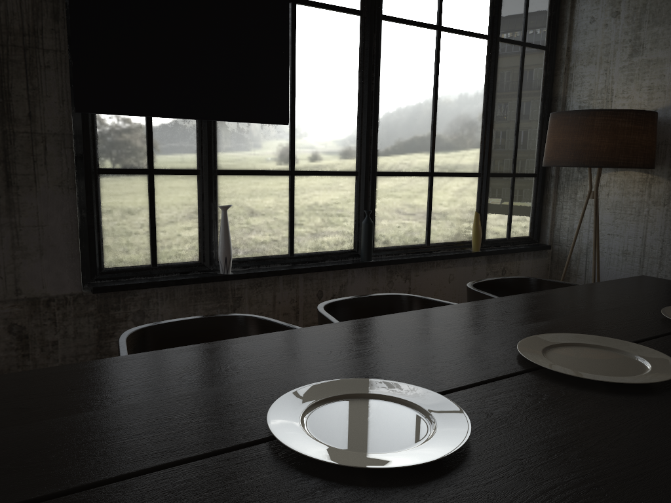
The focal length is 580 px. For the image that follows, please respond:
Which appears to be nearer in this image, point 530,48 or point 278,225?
point 278,225

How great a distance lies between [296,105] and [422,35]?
1.15 meters

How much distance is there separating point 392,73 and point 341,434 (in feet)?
10.3

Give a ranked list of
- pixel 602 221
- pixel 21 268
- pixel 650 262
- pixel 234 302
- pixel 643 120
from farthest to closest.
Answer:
pixel 602 221, pixel 650 262, pixel 643 120, pixel 234 302, pixel 21 268

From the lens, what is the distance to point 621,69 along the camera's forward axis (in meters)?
4.46

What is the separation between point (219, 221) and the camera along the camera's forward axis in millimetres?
3511

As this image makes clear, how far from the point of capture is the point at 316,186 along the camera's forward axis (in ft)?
12.6

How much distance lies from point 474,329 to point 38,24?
2.45 meters

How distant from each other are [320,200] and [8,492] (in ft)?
9.51

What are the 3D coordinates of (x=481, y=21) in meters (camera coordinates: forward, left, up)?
(4.38, -1.10, 1.88)

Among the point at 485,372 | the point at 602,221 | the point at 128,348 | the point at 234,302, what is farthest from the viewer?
the point at 602,221

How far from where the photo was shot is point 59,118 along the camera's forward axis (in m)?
2.86

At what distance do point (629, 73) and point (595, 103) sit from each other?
323 millimetres

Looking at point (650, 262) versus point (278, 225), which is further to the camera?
point (650, 262)

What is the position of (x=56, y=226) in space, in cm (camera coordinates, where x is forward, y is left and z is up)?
(293, 141, 22)

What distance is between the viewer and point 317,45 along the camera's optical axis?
3669 mm

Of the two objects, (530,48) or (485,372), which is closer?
(485,372)

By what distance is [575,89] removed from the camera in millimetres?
4797

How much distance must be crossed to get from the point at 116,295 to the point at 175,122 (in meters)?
1.01

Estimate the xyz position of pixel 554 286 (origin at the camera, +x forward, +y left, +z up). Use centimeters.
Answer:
(356, -134, -10)

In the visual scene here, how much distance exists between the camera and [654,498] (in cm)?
121

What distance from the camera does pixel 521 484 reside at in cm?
125

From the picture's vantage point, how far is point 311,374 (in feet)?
6.12
